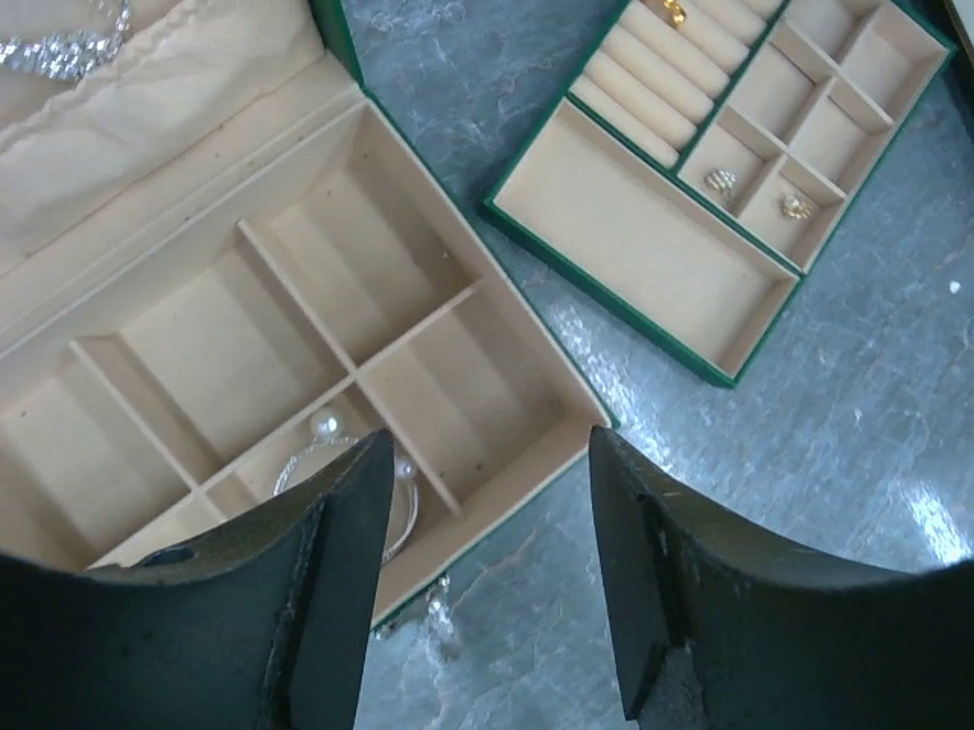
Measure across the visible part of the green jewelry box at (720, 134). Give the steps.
Real size ~ 15.3 cm
Opposite edges: (593, 50), (842, 216)
Apparent size = sqrt((842 - 593)**2 + (216 - 50)**2) = 299 px
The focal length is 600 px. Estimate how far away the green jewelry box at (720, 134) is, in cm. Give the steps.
Depth = focal length * real size / apparent size = 600 * 15.3 / 299 = 30.7 cm
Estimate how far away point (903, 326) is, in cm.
34.2
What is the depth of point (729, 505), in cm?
32.5
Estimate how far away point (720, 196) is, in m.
0.315
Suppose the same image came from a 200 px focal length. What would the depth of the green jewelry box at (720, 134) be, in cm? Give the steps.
Depth = focal length * real size / apparent size = 200 * 15.3 / 299 = 10.2 cm
